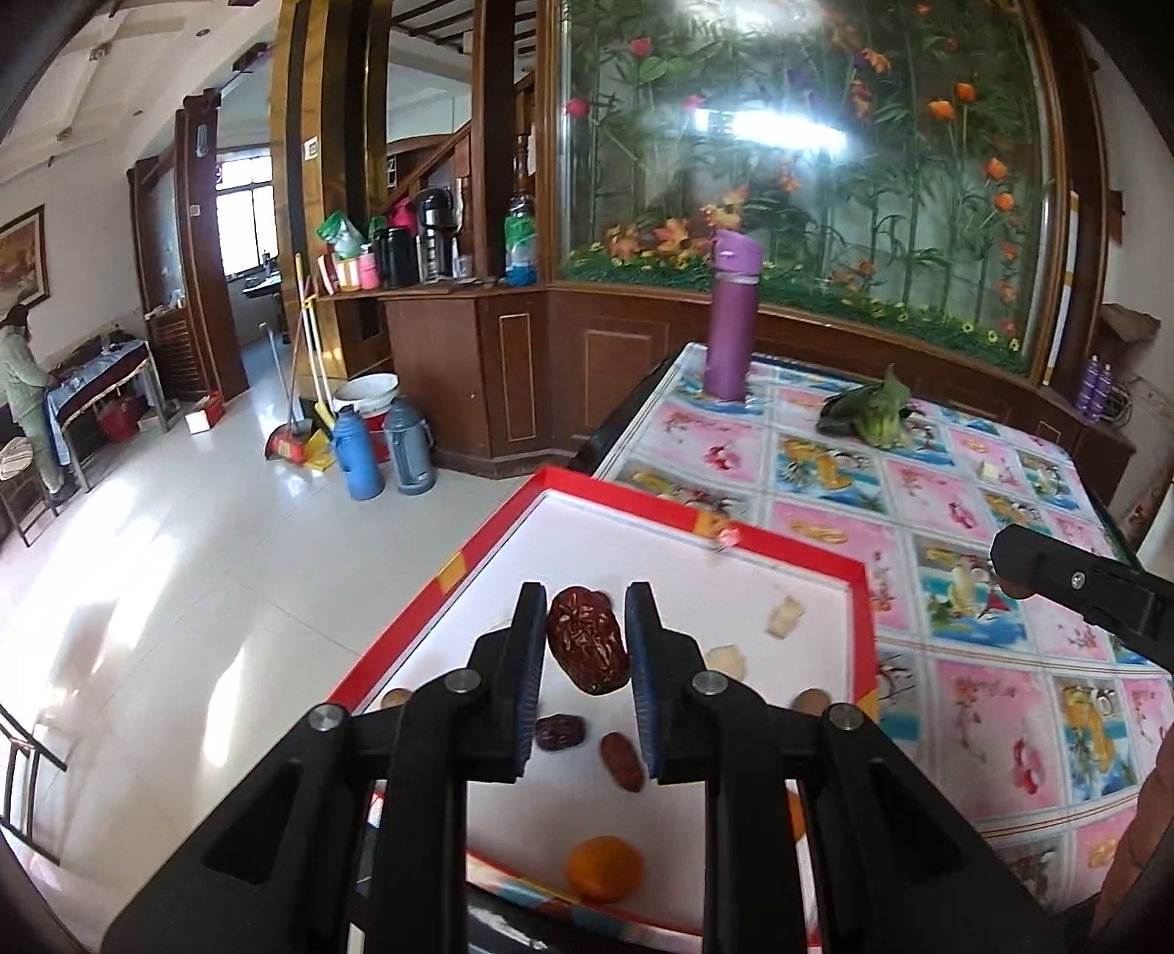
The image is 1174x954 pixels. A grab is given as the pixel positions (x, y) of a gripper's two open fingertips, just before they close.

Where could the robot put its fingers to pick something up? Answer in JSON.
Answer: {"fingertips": [[759, 612], [806, 638]]}

